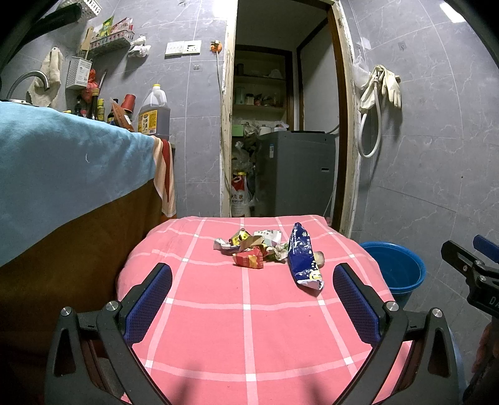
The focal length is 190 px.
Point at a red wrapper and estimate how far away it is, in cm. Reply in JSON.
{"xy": [252, 259], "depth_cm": 30.9}
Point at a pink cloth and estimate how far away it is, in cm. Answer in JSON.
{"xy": [234, 335], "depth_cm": 18.7}
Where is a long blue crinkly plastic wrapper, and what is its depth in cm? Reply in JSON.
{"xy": [304, 267], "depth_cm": 28.9}
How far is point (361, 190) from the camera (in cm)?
99.5
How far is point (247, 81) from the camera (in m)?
1.86
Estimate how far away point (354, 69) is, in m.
0.74
